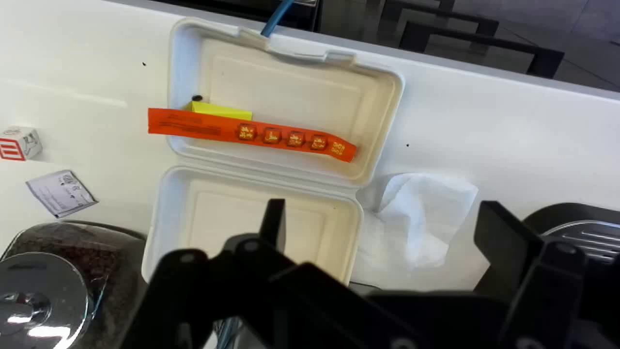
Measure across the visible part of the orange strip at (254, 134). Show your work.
True size ≈ 21.8 cm
Opposite edges: (149, 119), (356, 149)
Size in the image = √((356 − 149)² + (149 − 119)²) = 209 px
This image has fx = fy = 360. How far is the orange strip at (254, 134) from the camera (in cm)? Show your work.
Depth = focal length × true size / size in the image = 360 × 21.8 / 209 = 37.6 cm
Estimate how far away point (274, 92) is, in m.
0.378
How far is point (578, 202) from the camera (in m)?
0.444
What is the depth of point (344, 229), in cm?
45.1
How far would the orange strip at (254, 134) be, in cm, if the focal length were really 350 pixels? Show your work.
Depth = focal length × true size / size in the image = 350 × 21.8 / 209 = 36.5 cm
